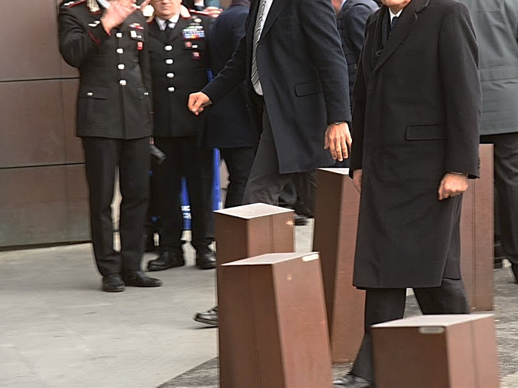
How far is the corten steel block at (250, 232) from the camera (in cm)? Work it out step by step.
Edge pixels: (215, 235), (295, 235)
Real size: about 32.6 cm
Size in pixels = 295 - 215 = 80 px
Focal length: about 2290 px
Depth = focal length * real size / size in pixels = 2290 * 32.6 / 80 = 933.2 cm
